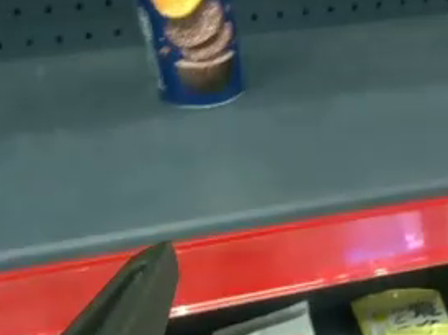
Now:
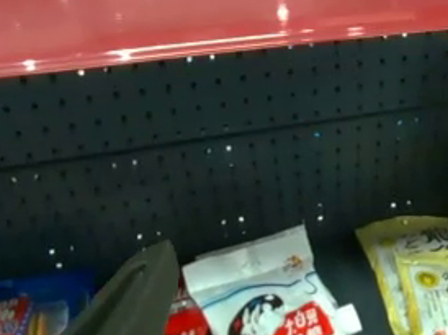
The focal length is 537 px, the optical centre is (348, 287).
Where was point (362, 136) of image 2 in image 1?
hidden
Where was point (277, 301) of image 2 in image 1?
out of view
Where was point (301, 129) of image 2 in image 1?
hidden
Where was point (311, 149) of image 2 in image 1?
hidden
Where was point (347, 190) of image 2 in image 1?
hidden
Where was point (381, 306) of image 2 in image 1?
out of view
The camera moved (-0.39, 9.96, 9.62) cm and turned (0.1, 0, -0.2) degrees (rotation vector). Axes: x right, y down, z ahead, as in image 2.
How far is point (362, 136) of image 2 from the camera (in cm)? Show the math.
Match in image 1: hidden, so can't triangulate
Estimated depth ≈ 61.8 cm
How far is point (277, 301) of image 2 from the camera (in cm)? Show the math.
Match in image 1: out of view, so can't triangulate
Estimated depth ≈ 55.6 cm
